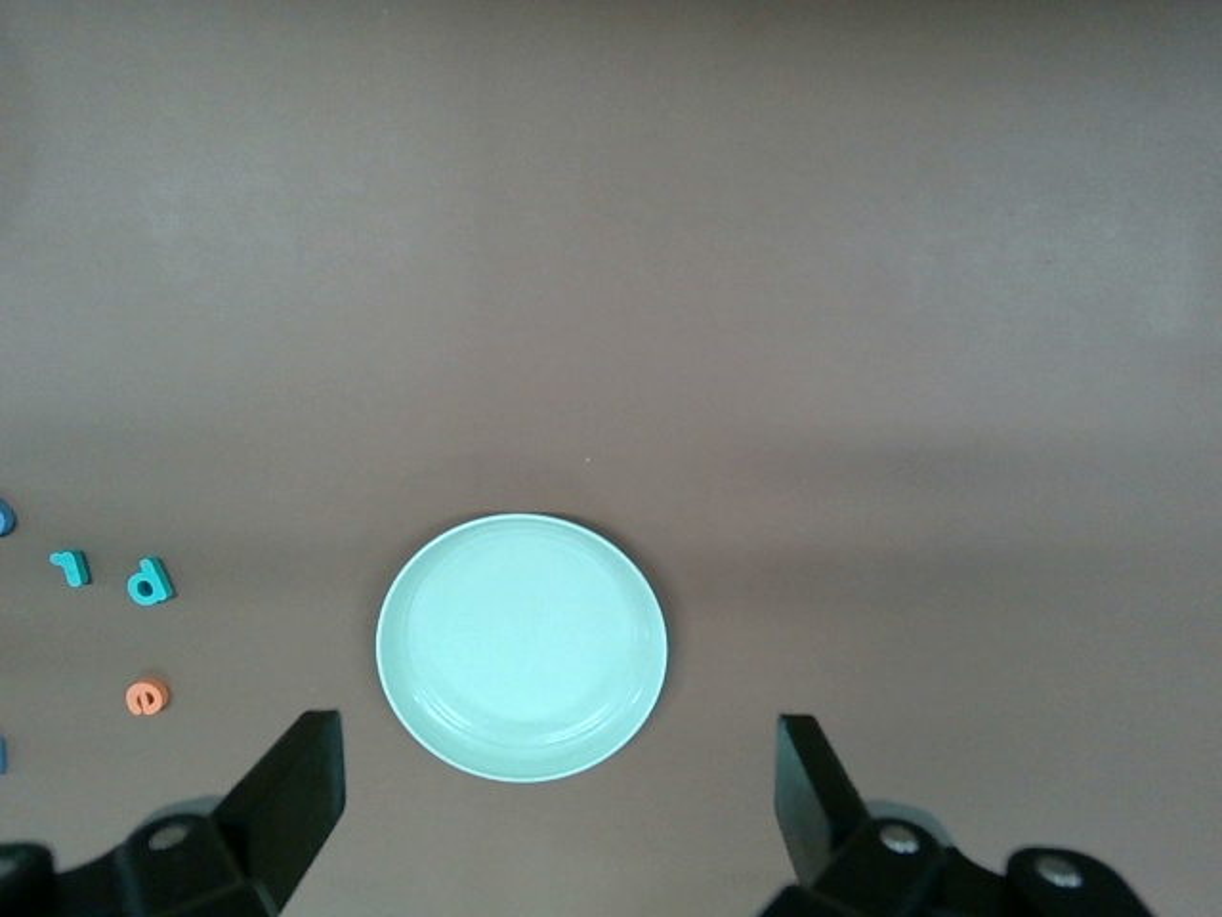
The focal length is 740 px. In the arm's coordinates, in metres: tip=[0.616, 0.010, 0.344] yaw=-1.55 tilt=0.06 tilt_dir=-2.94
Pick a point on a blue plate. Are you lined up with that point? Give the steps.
Blue plate: pixel (520, 629)
Spot straight below the gripper: (589, 463)
Offset right in the picture ≈ -0.051 m
Offset up in the picture ≈ -0.119 m
Picture right, in the arm's axes = (cos(yaw), sin(yaw)) = (cos(-1.55), sin(-1.55)) = (0.021, -1.000)
Picture up, in the arm's axes = (-sin(yaw), cos(yaw)) = (1.000, 0.021)
Move = offset right × picture right + offset up × picture up = -0.051 × (0.021, -1.000) + (-0.119) × (1.000, 0.021) = (-0.120, 0.049) m
New position = tip + move = (0.616, 0.010) + (-0.120, 0.049) = (0.496, 0.059) m
Length of the move = √((-0.120)² + 0.049²) = 0.130 m
Lined up (within 0.02 m)? 0.130 ≥ 0.02, so no
